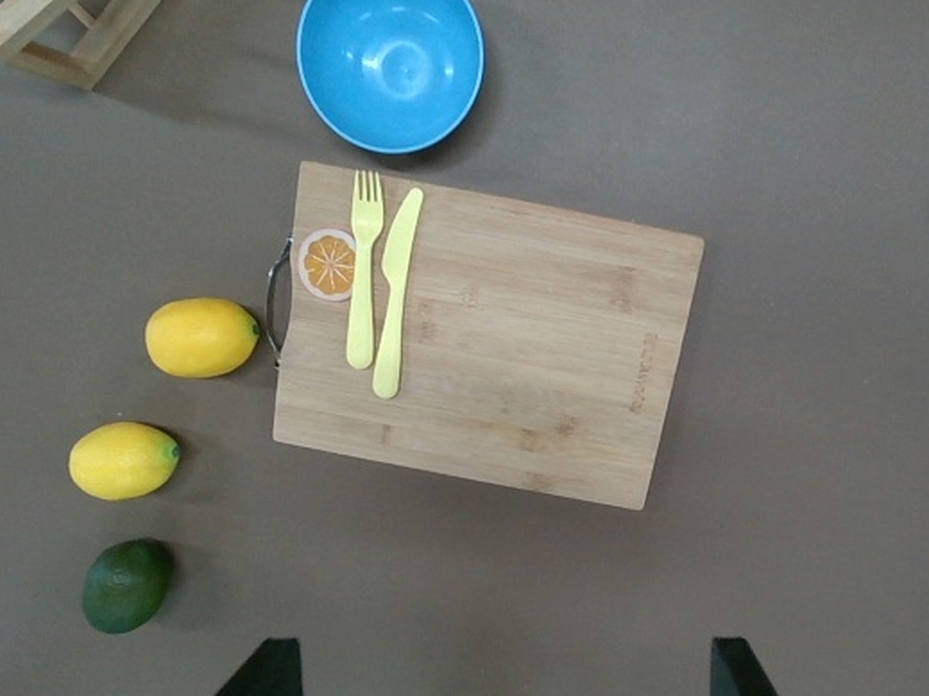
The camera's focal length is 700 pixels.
Fingertips: closer than 800 mm to the cutting board @ (x=548, y=312)?
Yes
